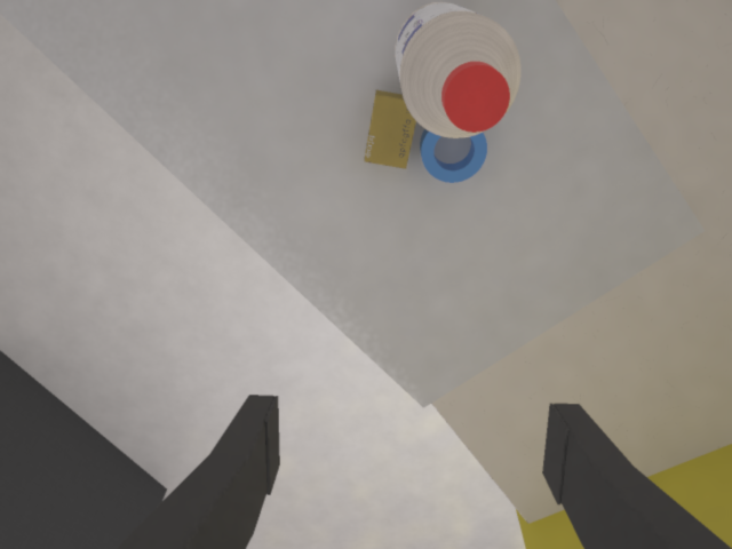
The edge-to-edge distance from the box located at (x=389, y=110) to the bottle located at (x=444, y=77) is 0.4 cm.
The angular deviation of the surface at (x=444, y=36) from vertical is 28 deg.
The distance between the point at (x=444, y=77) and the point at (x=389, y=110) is 15.7 cm.
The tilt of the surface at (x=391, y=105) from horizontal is 0 deg.
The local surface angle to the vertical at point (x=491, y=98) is 90 deg.
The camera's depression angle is 61 deg.
